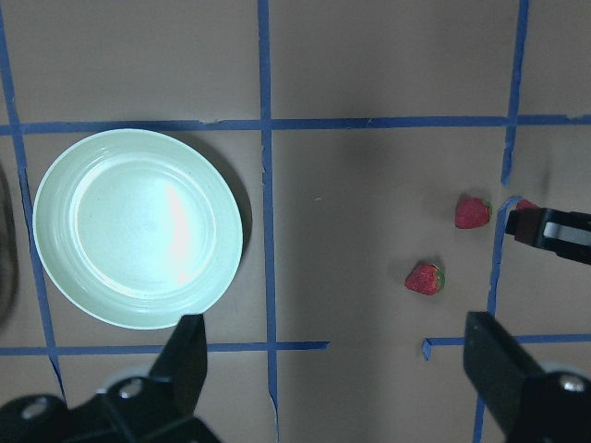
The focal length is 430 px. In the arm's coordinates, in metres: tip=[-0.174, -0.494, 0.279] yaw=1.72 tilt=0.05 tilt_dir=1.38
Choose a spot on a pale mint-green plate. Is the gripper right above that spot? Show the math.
Pale mint-green plate: at (138, 226)
Where the gripper would land: (308, 196)
Gap right in the image ~ -0.172 m
Gap up in the image ~ -0.027 m
Image right, in the arm's axes = (cos(yaw), sin(yaw)) = (cos(1.72), sin(1.72)) = (-0.149, 0.989)
Image up, in the arm's axes = (-sin(yaw), cos(yaw)) = (-0.989, -0.149)
Move = gap right * image right + gap up * image up = -0.172 * (-0.149, 0.989) + (-0.027) * (-0.989, -0.149) = (0.052, -0.166) m
Goal = tip + move = (-0.174, -0.494) + (0.052, -0.166) = (-0.122, -0.660) m
Distance to move = sqrt(0.052**2 + (-0.166)**2) = 0.174 m
Lined up (within 0.02 m)? 0.174 >= 0.02, so no
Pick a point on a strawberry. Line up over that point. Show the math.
Strawberry: at (426, 281)
Where the gripper would land: (308, 196)
Gap right in the image ~ 0.116 m
Gap up in the image ~ -0.084 m
Image right, in the arm's axes = (cos(yaw), sin(yaw)) = (cos(1.72), sin(1.72)) = (-0.149, 0.989)
Image up, in the arm's axes = (-sin(yaw), cos(yaw)) = (-0.989, -0.149)
Move = gap right * image right + gap up * image up = 0.116 * (-0.149, 0.989) + (-0.084) * (-0.989, -0.149) = (0.066, 0.127) m
Goal = tip + move = (-0.174, -0.494) + (0.066, 0.127) = (-0.108, -0.367) m
Distance to move = sqrt(0.066**2 + 0.127**2) = 0.143 m
Lined up to begin with (within 0.02 m)? 0.143 >= 0.02, so no
